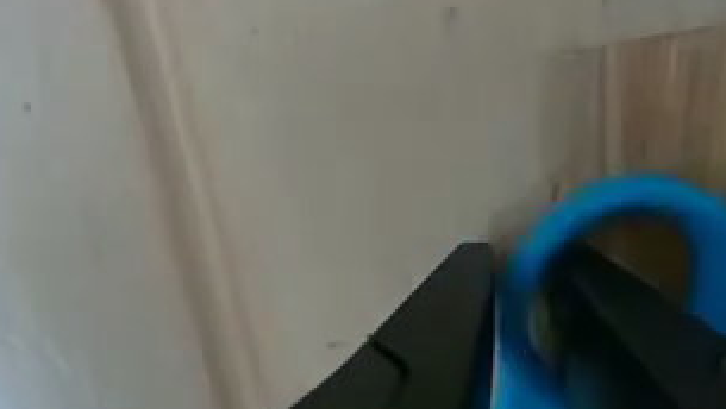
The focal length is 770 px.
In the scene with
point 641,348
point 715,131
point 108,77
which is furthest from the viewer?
point 108,77

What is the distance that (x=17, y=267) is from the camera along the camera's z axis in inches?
5.01

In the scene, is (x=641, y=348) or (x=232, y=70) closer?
(x=641, y=348)

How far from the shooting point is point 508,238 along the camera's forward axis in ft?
0.34

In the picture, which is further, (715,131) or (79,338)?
(79,338)

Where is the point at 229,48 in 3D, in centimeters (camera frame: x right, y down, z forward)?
(-1.8, -2.2, 10.8)

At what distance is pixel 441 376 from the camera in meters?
0.07

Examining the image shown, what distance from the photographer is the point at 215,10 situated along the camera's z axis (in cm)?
10.7

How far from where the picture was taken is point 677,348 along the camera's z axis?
0.233 ft

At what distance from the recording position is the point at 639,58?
0.09 meters

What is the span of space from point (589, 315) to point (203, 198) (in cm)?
5.8

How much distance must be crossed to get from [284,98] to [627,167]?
47 millimetres

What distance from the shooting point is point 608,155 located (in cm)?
9.8

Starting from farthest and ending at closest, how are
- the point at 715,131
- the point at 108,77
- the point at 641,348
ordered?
the point at 108,77
the point at 715,131
the point at 641,348

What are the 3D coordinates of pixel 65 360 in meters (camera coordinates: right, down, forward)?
(-0.046, 0.024, 0.130)

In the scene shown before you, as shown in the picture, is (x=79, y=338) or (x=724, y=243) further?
(x=79, y=338)

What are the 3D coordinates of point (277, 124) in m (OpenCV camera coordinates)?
(-0.012, -0.011, 0.109)

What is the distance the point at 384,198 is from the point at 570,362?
3.3 centimetres

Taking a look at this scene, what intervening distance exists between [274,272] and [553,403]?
0.04 meters

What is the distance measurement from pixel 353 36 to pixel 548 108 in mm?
28

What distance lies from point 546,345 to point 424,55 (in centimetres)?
4.3

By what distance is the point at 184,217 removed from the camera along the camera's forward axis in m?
0.12

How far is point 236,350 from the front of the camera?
0.12 m
